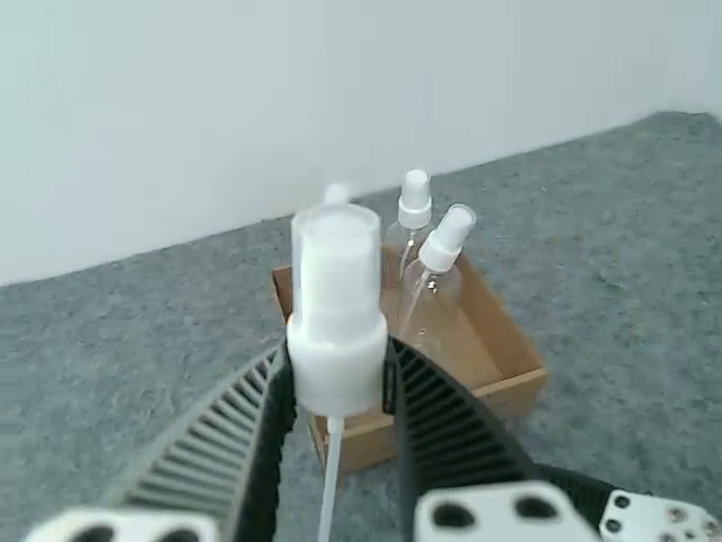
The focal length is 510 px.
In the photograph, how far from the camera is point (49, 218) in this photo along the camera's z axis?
0.443m

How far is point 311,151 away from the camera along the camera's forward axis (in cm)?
50.7

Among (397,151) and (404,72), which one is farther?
(397,151)

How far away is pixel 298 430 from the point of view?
1.198 feet

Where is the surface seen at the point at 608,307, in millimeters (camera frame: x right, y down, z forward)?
(221, 31, 452)

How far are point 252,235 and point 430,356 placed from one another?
22.6 cm

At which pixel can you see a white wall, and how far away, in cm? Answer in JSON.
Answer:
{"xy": [227, 102], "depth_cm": 44.1}

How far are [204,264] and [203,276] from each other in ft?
0.052

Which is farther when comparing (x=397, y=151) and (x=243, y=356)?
(x=397, y=151)

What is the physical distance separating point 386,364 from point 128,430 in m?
0.310

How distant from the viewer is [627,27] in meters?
0.569

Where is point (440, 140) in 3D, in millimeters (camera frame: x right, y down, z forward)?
(91, -147, 567)

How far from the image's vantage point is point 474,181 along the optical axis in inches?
23.28

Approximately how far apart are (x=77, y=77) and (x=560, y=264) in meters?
0.442

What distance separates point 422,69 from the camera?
0.498m

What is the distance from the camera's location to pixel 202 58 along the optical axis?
0.409m

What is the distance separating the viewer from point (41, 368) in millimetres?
403
